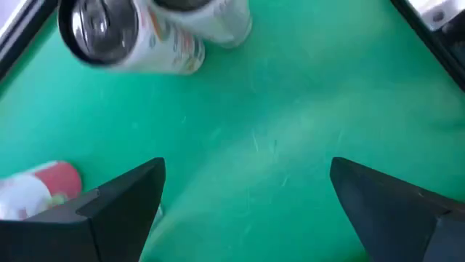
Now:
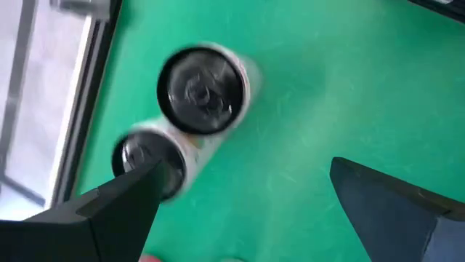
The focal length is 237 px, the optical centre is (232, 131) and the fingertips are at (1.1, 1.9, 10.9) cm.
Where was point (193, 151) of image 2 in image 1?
[152, 31]
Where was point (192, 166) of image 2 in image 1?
[144, 45]
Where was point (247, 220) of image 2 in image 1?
[181, 163]
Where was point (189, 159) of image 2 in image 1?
[144, 33]
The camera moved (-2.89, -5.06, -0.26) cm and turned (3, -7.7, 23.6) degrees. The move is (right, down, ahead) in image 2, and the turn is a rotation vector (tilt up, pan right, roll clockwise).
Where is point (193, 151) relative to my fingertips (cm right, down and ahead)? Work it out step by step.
Match in image 1: (152, 31)
Lens distortion: small
Without the rotation = (152, 31) rotated by (-3, 7.7, -23.6) degrees = (158, 80)
Disparity in y = 80 − 151 = -71 px
Pixels from centre = 80 − 131 = -51 px
Depth = (focal length × move down − pixels from centre × move ahead) / disparity = (237 × (-5.06) − (-51) × (-0.26)) / (-71) = (-1199.22 − 13.26) / (-71) = -1212.48 / (-71) = 17.1 cm
Right of the camera = (x − centre x) × depth / focal length = (193 − 232) × 17.1 / 237 = -2.8 cm
Down from the camera = (y − centre y) × depth / focal length = (151 − 131) × 17.1 / 237 = 1.4 cm
From the fingertips = (right, down, depth) − fingertips = (-2.8, 1.4, 17.1) − (1.1, 1.9, 10.9) = (-3.9, -0.5, 6.2) cm
Is that point where the fingertips would close? no
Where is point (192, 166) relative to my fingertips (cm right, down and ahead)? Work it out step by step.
Match in image 1: (144, 45)
Lens distortion: small
Without the rotation = (144, 45) rotated by (-3, 7.7, -23.6) degrees = (156, 95)
Disparity in y = 95 − 166 = -71 px
Pixels from centre = 95 − 131 = -36 px
Depth = (focal length × move down − pixels from centre × move ahead) / disparity = (237 × (-5.06) − (-36) × (-0.26)) / (-71) = (-1199.22 − 9.36) / (-71) = -1208.58 / (-71) = 17.0 cm
Right of the camera = (x − centre x) × depth / focal length = (192 − 232) × 17.0 / 237 = -2.9 cm
Down from the camera = (y − centre y) × depth / focal length = (166 − 131) × 17.0 / 237 = 2.5 cm
From the fingertips = (right, down, depth) − fingertips = (-2.9, 2.5, 17.0) − (1.1, 1.9, 10.9) = (-4.0, 0.6, 6.1) cm
Is that point where the fingertips would close? no
